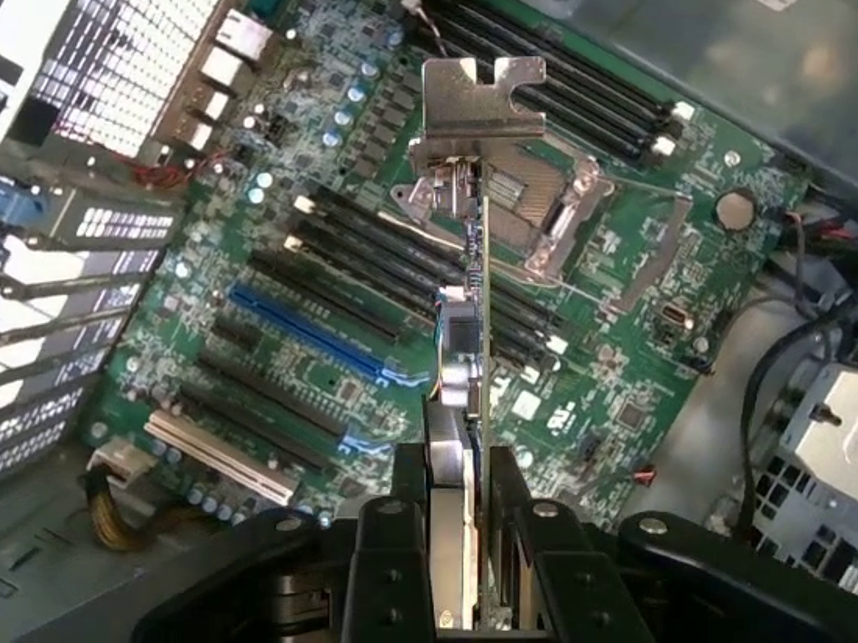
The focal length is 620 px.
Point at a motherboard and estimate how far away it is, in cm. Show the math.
Pixel: (272, 370)
Opposite edges: (198, 171), (679, 408)
Apparent size = √((679 − 198)² + (408 − 171)²) = 536 px
True size ≈ 28.7 cm
Depth = focal length × true size ÷ apparent size = 620 × 28.7 ÷ 536 = 33.2 cm
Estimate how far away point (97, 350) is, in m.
0.315
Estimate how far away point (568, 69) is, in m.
0.318
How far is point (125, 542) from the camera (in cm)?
27.2
